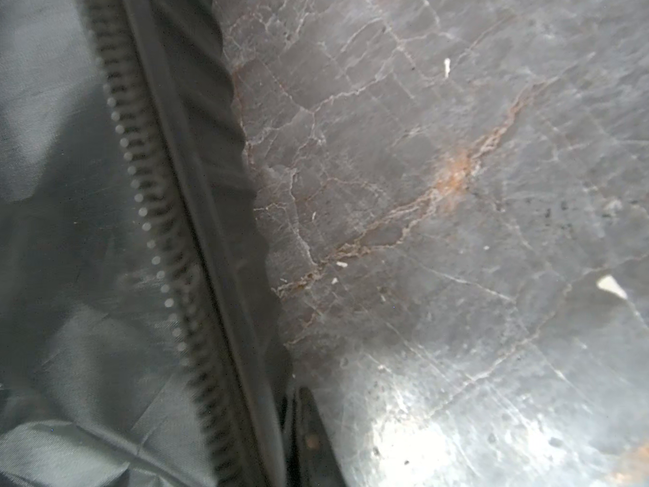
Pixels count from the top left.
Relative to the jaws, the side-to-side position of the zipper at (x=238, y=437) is 0.01m left.
